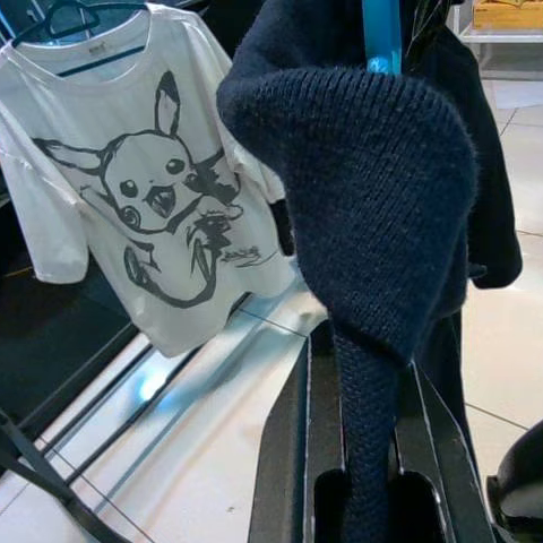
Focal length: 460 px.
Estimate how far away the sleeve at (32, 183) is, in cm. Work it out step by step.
Actual size ~ 8.2 cm
Edge pixels: (10, 191), (60, 174)
Size in pixels = sqrt((60 - 10)**2 + (191 - 174)**2) = 53 px
Distance = focal length * actual size / size in pixels = 460 * 8.2 / 53 = 71.2 cm
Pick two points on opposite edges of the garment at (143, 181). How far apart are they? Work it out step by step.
Actual size ~ 59.6 cm
Edge pixels: (97, 36), (196, 345)
Size in pixels = sqrt((196 - 97)**2 + (345 - 36)**2) = 324 px
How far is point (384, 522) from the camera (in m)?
0.067
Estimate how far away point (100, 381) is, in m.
1.125
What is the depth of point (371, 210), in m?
0.071
